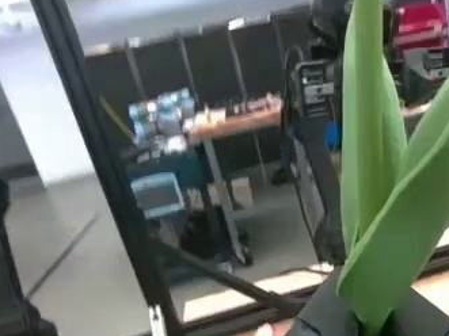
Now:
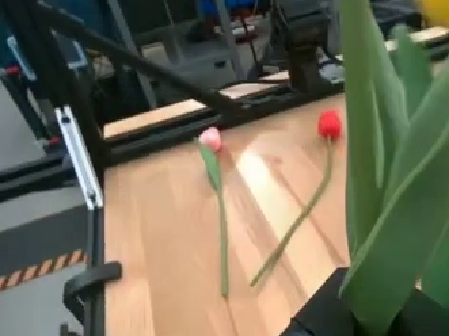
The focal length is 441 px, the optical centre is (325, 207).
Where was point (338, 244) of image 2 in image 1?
out of view
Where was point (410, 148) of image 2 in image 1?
moved
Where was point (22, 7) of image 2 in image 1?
[138, 240]
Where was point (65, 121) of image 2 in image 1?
[155, 317]
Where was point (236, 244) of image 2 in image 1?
out of view
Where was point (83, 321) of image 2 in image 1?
out of view
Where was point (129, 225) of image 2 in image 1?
out of view
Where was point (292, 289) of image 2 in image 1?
out of view
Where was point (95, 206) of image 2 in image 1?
out of view
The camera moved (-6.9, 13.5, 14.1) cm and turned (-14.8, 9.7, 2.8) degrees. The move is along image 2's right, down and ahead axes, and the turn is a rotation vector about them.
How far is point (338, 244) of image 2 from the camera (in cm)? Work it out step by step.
Match in image 1: out of view, so can't triangulate
Depth ≈ 45.4 cm
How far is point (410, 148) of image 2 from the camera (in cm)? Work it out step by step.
Match in image 1: it moved, so can't triangulate
Depth ≈ 8.3 cm
